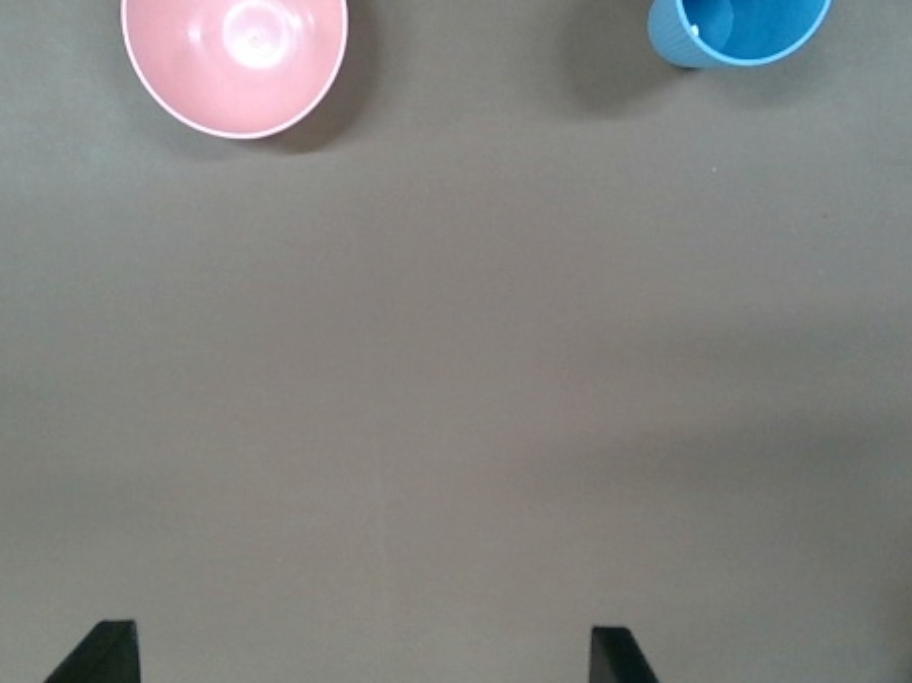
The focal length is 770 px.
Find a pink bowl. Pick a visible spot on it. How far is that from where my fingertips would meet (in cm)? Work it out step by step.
Where the fingertips would meet: at (372, 642), depth ≈ 16.4 cm
Pink bowl: at (234, 2), depth ≈ 48.8 cm
Ahead = object depth - fingertip depth = 48.8 - 16.4 = 32.4 cm
Right of the fingertips ≈ -11.0 cm
Down from the fingertips ≈ -29.1 cm
Distance = √(ahead² + right² + down²) = √(32.4² + (-11.0)² + (-29.1)²) = 44.9 cm
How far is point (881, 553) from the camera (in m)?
0.58
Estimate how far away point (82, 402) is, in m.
0.56
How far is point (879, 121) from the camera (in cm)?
50.7
